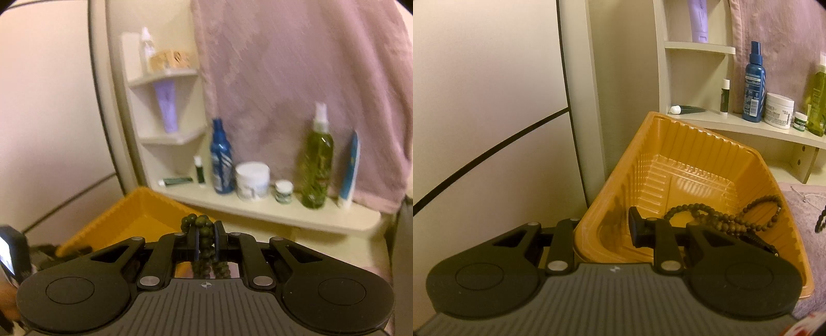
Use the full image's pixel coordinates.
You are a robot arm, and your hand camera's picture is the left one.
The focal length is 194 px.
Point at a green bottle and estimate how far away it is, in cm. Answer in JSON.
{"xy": [317, 160], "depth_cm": 27.2}
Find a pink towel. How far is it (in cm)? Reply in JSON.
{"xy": [297, 65], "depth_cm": 25.3}
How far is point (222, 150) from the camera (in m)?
0.36
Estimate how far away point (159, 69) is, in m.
0.32
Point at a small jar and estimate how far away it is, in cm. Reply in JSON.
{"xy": [283, 191], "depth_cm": 33.0}
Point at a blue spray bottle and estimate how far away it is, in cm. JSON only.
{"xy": [221, 157], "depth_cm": 36.2}
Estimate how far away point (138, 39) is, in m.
0.33
